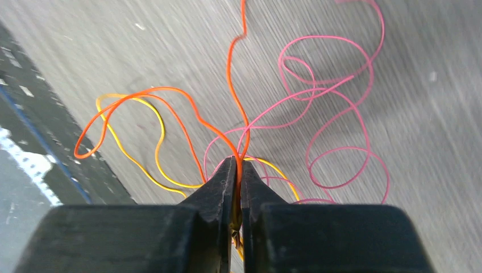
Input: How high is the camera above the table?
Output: The camera is at 7 in.
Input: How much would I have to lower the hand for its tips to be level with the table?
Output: I'd estimate 2 in.
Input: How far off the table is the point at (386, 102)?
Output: It's 0 in up.
